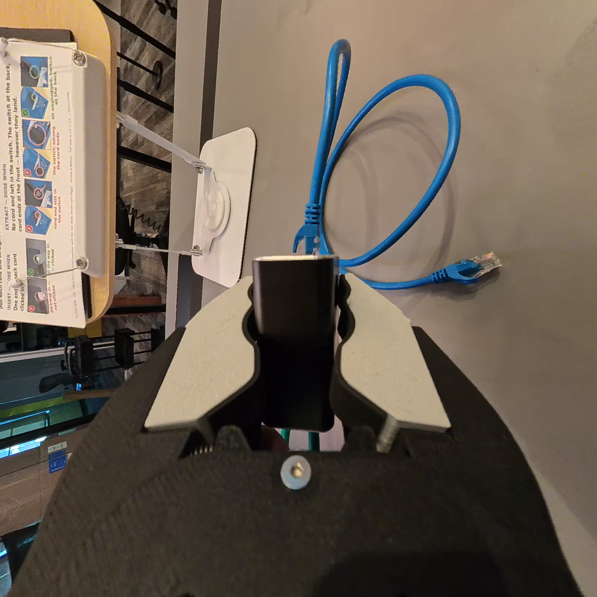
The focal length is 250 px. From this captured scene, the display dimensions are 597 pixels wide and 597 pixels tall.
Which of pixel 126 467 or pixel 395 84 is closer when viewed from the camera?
pixel 126 467

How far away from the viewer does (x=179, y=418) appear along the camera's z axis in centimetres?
6.2

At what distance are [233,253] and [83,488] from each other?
0.351m

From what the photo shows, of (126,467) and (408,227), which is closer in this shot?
(126,467)

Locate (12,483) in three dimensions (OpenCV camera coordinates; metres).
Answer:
(-2.728, 1.768, 2.388)

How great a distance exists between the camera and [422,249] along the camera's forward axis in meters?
0.197

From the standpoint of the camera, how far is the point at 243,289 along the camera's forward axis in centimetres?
11.2

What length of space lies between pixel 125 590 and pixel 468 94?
268 mm

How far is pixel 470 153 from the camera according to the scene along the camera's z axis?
0.173 meters

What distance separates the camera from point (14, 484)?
2.399m

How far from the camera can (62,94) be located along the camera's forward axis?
244 millimetres

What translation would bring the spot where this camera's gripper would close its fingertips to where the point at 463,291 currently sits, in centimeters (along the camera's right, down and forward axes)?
(11.7, 0.5, 3.6)

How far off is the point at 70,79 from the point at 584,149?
1.344ft

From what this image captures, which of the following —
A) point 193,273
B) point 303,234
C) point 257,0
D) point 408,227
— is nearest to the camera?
point 303,234

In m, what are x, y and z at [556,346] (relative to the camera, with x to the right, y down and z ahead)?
(0.151, 0.028, 0.147)

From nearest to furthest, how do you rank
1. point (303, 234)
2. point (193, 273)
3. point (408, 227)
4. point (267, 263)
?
point (267, 263)
point (303, 234)
point (408, 227)
point (193, 273)

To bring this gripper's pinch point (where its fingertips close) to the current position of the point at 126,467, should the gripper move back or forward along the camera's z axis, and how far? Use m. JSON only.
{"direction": "back", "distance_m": 0.089}

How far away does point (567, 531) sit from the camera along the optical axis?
14.6 centimetres

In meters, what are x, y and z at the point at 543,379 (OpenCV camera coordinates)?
(0.148, 0.049, 0.151)

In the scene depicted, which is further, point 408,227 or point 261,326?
point 408,227

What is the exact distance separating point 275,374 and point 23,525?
430.4 centimetres

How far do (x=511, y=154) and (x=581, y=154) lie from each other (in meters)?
0.031

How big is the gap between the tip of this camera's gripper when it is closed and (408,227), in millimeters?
79

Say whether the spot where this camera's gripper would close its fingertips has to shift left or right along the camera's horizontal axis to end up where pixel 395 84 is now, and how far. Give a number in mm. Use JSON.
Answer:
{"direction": "right", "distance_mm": 72}

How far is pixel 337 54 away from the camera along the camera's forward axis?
0.434 feet

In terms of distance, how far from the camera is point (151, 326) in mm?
2871

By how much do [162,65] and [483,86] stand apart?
344.9 centimetres
